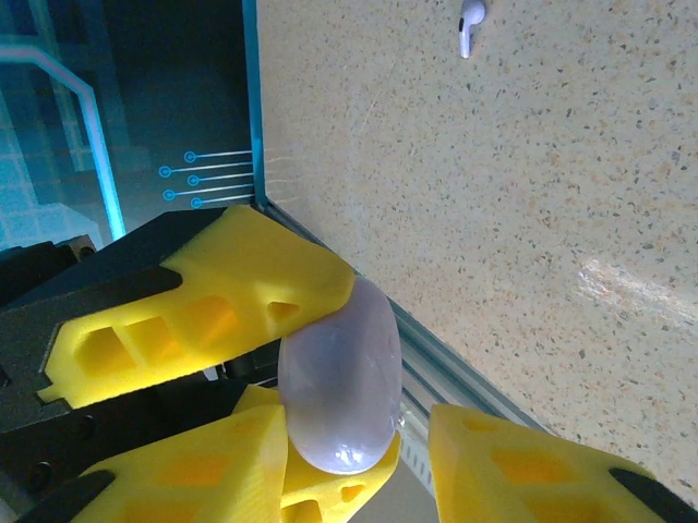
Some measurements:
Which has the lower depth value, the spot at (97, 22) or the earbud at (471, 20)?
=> the earbud at (471, 20)
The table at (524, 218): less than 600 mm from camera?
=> yes
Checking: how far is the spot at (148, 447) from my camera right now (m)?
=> roughly 0.071 m
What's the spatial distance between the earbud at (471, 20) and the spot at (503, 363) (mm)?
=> roughly 219 mm
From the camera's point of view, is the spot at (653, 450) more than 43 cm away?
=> no
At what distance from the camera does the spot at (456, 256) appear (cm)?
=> roughly 31.3 cm
